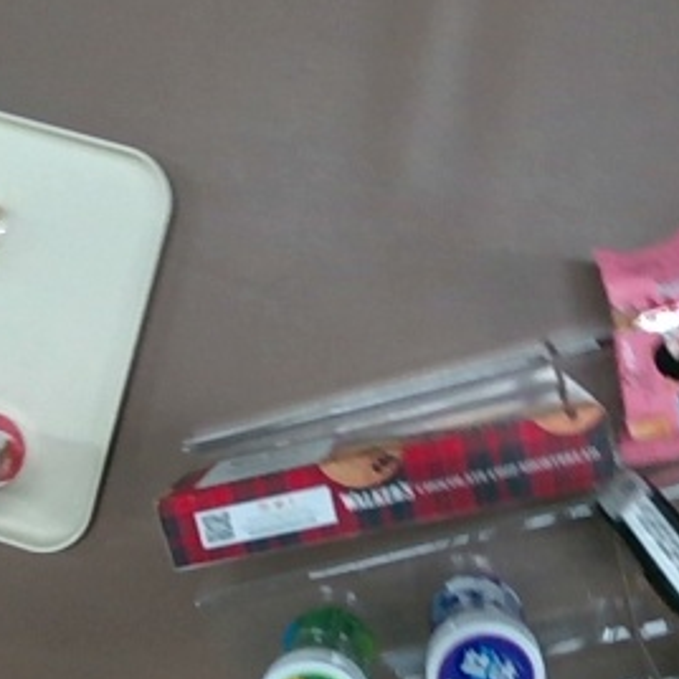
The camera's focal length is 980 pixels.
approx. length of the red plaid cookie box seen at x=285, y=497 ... 0.236 m
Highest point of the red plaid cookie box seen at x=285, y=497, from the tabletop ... 0.114 m
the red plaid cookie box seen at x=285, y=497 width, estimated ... 0.044 m
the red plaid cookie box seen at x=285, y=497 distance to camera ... 0.510 m
